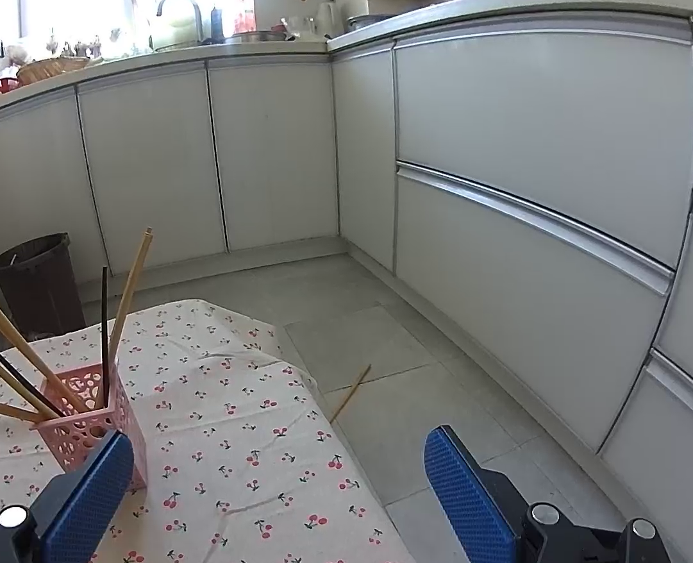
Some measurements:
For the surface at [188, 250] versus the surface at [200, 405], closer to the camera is the surface at [200, 405].
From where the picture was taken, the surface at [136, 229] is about 1134 millimetres away.
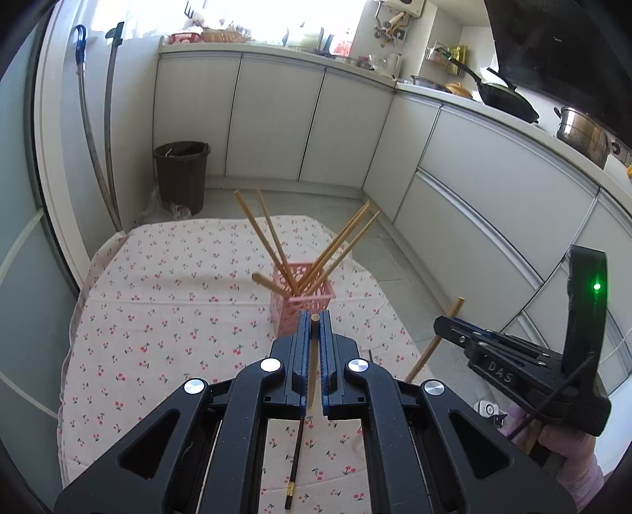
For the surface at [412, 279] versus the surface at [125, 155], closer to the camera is the surface at [125, 155].
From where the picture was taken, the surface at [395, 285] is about 965 millimetres away.
